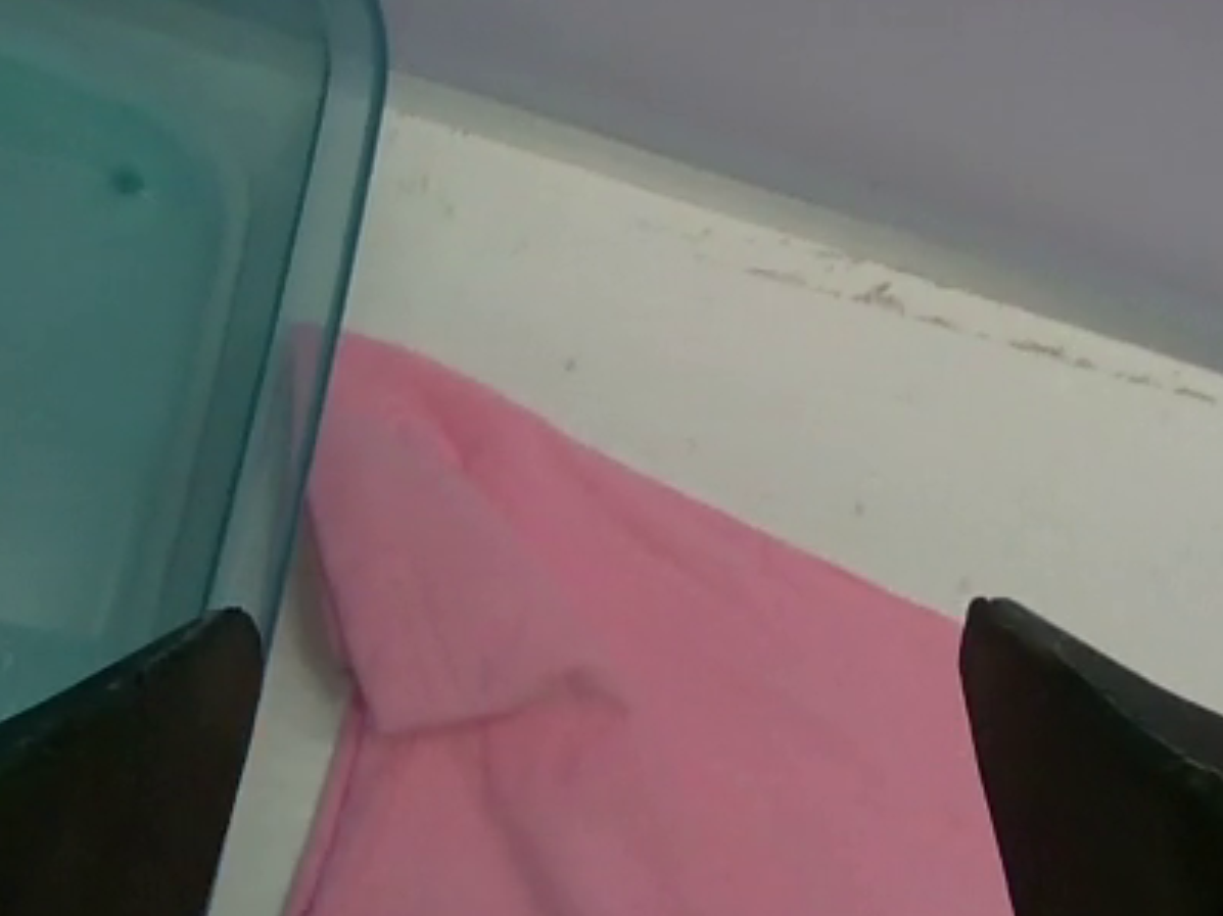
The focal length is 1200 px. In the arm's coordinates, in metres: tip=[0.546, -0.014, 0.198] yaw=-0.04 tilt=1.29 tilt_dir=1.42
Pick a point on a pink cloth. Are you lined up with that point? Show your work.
Pink cloth: at (648, 880)
Spot straight below the gripper: (377, 804)
Gap right in the image ≈ 0.074 m
Gap up in the image ≈ -0.016 m
Image right, in the arm's axes = (cos(yaw), sin(yaw)) = (cos(-0.04), sin(-0.04)) = (0.999, -0.040)
Image up, in the arm's axes = (-sin(yaw), cos(yaw)) = (0.040, 0.999)
Move = gap right * image right + gap up * image up = 0.074 * (0.999, -0.040) + (-0.016) * (0.040, 0.999) = (0.073, -0.019) m
Goal = tip + move = (0.546, -0.014) + (0.073, -0.019) = (0.619, -0.033) m
Length of the move = sqrt(0.073^2 + (-0.019)^2) = 0.075 m
Lined up (within 0.02 m)? 0.075 >= 0.02, so no
